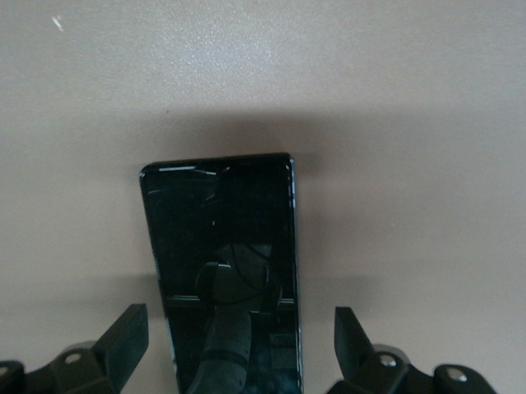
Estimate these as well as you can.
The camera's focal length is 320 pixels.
The phone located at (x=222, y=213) sits 5.5 cm from the gripper's fingertips.
